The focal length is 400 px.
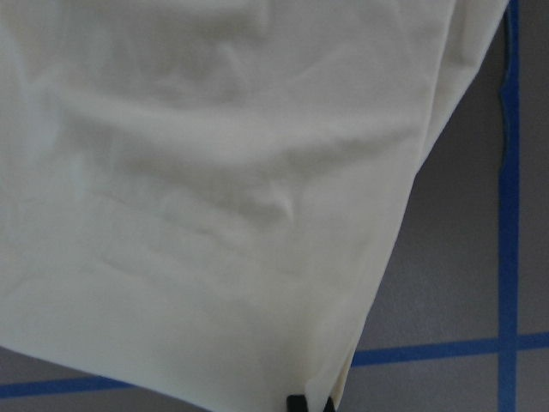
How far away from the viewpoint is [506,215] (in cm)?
20.5

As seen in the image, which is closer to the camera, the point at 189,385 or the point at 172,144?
the point at 172,144

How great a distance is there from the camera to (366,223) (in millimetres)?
193

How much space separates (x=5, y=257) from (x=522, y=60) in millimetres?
283

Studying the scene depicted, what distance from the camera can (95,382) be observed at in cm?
24.5

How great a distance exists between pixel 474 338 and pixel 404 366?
4.3cm

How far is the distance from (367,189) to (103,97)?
13.4 cm

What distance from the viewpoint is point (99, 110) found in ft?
0.624

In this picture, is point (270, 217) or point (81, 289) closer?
point (270, 217)

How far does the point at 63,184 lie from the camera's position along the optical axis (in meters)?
0.205

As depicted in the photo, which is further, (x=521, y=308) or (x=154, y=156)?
(x=521, y=308)

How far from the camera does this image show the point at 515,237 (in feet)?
0.684

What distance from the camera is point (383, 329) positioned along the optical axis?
0.749ft

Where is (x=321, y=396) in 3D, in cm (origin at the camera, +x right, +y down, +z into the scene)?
(1.9, 8.2, 16.9)

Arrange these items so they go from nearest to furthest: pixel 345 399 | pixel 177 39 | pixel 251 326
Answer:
1. pixel 177 39
2. pixel 251 326
3. pixel 345 399

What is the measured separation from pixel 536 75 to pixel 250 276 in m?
0.167

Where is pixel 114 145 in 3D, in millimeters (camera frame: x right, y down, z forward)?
(-79, -29, 194)

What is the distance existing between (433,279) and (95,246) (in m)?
0.185

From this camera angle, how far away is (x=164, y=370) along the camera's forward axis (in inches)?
8.67

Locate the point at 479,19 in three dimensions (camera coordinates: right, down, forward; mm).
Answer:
(89, -81, 172)

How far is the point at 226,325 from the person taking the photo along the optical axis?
0.207 meters

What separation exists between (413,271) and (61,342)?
0.673ft

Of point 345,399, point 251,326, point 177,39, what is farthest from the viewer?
point 345,399
